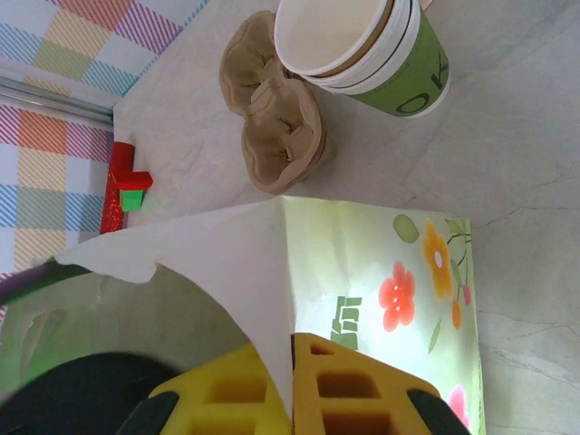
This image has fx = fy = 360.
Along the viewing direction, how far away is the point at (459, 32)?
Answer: I'd estimate 304 millimetres.
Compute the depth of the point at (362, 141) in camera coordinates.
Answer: About 362 millimetres from the camera.
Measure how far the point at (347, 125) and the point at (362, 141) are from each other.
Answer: roughly 27 millimetres
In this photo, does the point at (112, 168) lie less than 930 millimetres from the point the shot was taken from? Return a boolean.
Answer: True
